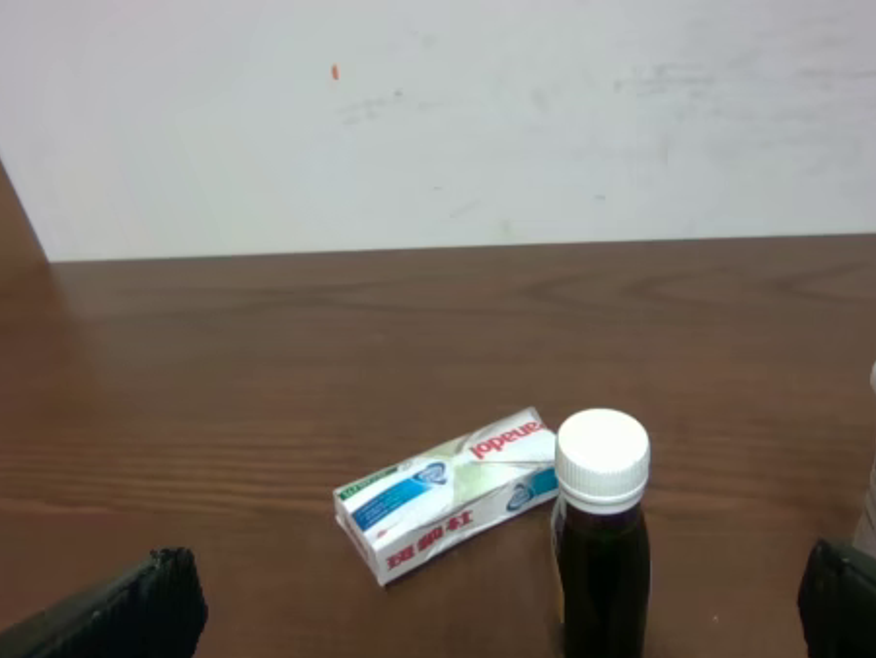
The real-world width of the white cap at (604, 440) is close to 2.8 centimetres.
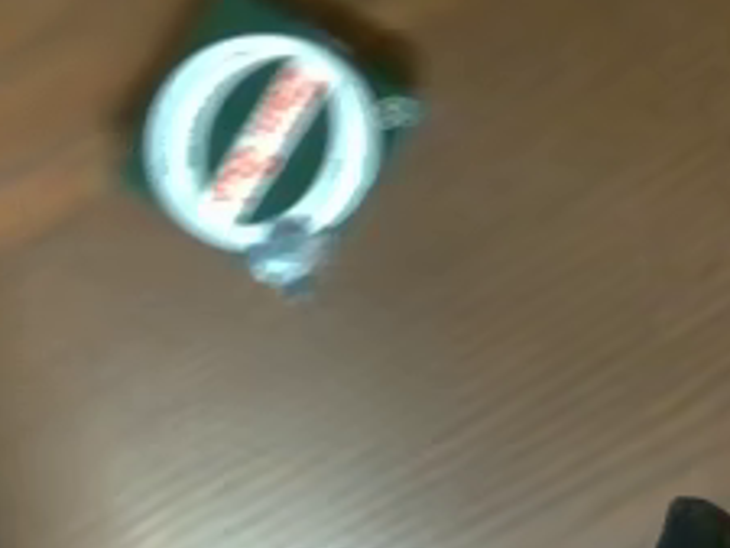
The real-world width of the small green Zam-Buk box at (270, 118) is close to 6.3 centimetres.
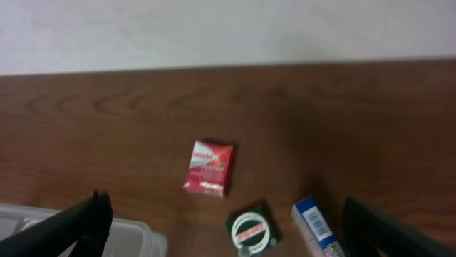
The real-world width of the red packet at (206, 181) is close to 7.0 centimetres.
